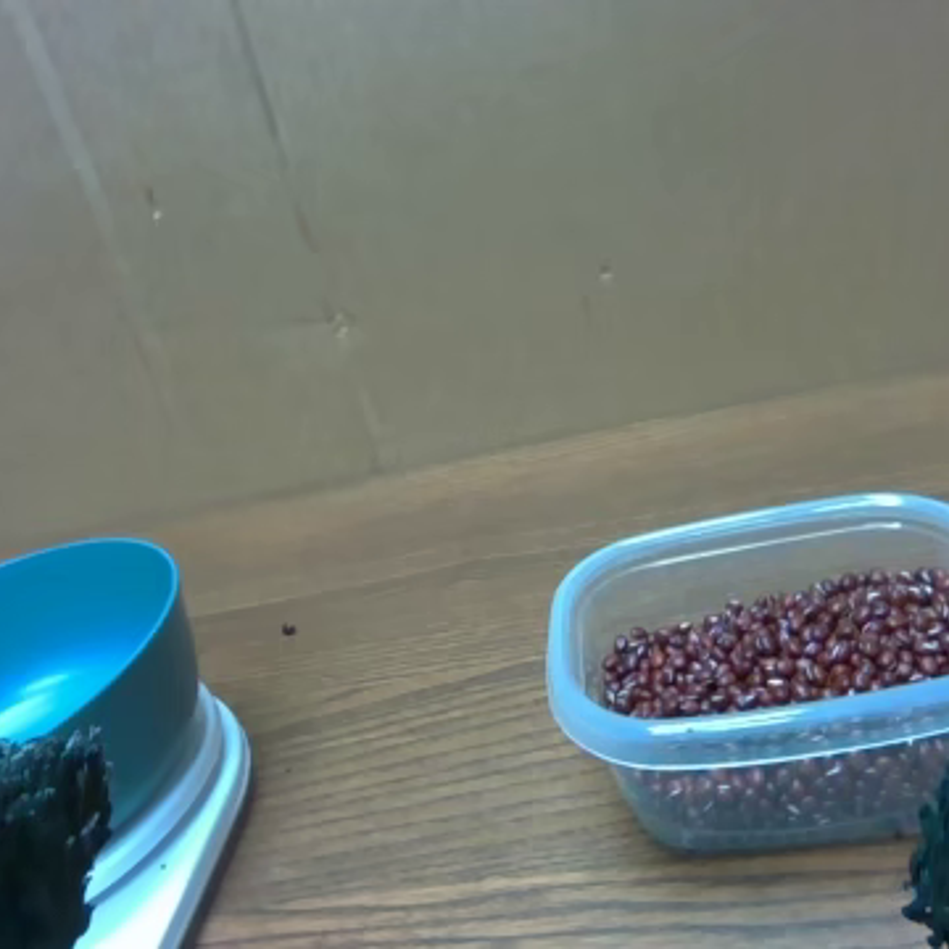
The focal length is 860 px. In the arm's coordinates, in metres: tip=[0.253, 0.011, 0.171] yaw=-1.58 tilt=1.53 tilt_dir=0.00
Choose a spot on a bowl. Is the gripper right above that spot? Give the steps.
Bowl: at (786, 776)
Where the gripper would land: below the picture
Gap right in the picture ≈ 0.049 m
Gap up in the picture ≈ 0.117 m
Picture right, in the arm's axes = (cos(yaw), sin(yaw)) = (cos(-1.58), sin(-1.58)) = (-0.009, -1.000)
Picture up, in the arm's axes = (-sin(yaw), cos(yaw)) = (1.000, -0.009)
Move = gap right * picture right + gap up * picture up = 0.049 * (-0.009, -1.000) + 0.117 * (1.000, -0.009) = (0.117, -0.050) m
Goal = tip + move = (0.253, 0.011) + (0.117, -0.050) = (0.370, -0.039) m
Length of the move = sqrt(0.117^2 + (-0.050)^2) = 0.127 m
Lined up (within 0.02 m)? 0.127 >= 0.02, so no
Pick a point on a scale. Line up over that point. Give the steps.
Scale: at (159, 858)
Where the gripper would land: below the picture
Gap right in the picture ≈ -0.175 m
Gap up in the picture ≈ 0.146 m
Picture right, in the arm's axes = (cos(yaw), sin(yaw)) = (cos(-1.58), sin(-1.58)) = (-0.009, -1.000)
Picture up, in the arm's axes = (-sin(yaw), cos(yaw)) = (1.000, -0.009)
Move = gap right * picture right + gap up * picture up = -0.175 * (-0.009, -1.000) + 0.146 * (1.000, -0.009) = (0.148, 0.174) m
Goal = tip + move = (0.253, 0.011) + (0.148, 0.174) = (0.401, 0.185) m
Length of the move = sqrt(0.148^2 + 0.174^2) = 0.228 m
Lined up to begin with (within 0.02 m)? 0.228 >= 0.02, so no
